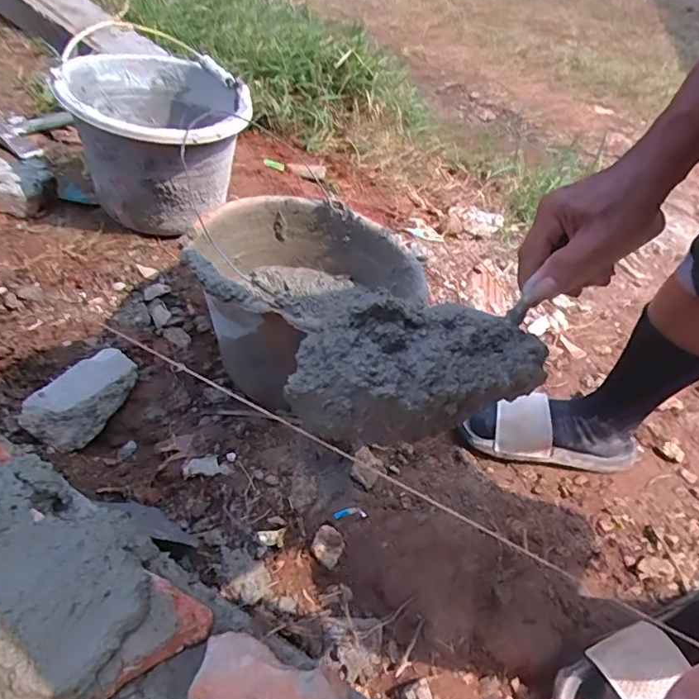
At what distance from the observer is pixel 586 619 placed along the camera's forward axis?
1.836 feet

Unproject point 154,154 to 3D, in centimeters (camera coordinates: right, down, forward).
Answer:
(-25.5, -25.5, 65.6)

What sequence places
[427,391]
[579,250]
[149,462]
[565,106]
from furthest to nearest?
[565,106] > [149,462] > [579,250] > [427,391]

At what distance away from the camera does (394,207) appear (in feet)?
3.52

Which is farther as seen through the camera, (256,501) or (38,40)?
(38,40)

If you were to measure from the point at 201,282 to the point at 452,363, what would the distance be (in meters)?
0.31

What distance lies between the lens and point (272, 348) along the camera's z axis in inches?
22.53

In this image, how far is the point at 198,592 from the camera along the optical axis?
404 mm

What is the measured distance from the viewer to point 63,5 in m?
1.31

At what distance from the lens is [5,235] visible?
28.46 inches

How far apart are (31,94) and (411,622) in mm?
1191

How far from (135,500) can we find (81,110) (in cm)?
47.8

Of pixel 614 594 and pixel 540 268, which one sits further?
pixel 614 594

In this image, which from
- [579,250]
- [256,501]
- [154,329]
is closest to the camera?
[579,250]

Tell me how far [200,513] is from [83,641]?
0.756 ft

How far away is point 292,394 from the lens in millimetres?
328

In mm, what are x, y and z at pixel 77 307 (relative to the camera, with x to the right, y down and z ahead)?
(-375, -58, 696)

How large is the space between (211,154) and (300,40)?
73.9 centimetres

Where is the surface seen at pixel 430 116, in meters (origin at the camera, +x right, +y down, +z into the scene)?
(0.218, -0.631, 1.347)

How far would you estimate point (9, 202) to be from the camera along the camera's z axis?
746 mm

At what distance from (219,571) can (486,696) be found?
297mm

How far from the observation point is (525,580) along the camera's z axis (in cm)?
57.1

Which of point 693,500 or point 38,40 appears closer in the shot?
point 693,500
